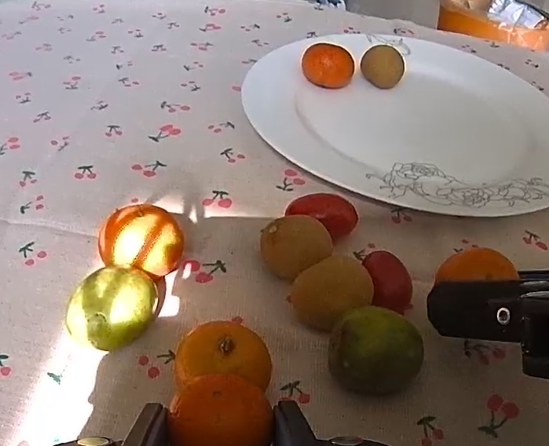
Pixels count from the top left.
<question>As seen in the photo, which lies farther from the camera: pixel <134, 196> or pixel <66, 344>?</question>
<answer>pixel <134, 196></answer>
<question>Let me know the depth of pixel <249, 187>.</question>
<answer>~28.2 centimeters</answer>
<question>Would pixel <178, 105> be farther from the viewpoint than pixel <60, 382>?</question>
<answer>yep</answer>
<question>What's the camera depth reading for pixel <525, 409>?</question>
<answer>~19.5 centimeters</answer>
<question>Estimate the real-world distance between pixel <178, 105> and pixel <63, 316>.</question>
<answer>~16.9 centimeters</answer>
